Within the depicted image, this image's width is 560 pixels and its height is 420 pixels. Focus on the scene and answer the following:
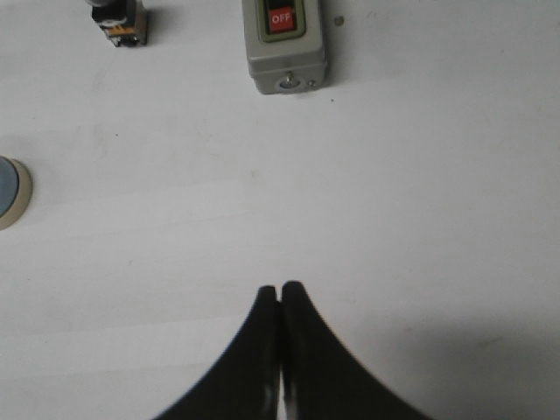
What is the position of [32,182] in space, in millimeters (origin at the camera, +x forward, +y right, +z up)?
(366, -205, 15)

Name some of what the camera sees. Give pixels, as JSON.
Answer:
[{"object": "bell", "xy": [10, 192]}]

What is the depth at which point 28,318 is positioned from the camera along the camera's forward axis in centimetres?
33.4

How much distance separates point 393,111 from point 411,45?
0.202 feet

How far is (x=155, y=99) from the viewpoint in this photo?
0.374 m

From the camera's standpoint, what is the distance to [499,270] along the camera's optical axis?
301mm

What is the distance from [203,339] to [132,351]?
2.10 inches

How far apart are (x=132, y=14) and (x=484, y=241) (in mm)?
328

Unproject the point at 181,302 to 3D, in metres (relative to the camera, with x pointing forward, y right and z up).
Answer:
(0.324, -0.072, -0.077)

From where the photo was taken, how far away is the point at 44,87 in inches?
15.39

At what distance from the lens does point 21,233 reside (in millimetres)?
354

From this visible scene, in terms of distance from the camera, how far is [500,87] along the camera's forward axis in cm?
33.9

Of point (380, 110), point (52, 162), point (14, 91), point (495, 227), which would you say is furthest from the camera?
point (14, 91)

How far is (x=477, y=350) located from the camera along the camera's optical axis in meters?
0.290

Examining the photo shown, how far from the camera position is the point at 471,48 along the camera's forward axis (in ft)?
1.153

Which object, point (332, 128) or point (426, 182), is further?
point (332, 128)

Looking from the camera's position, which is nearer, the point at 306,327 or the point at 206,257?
the point at 306,327

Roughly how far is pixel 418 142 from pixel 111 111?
10.16 inches
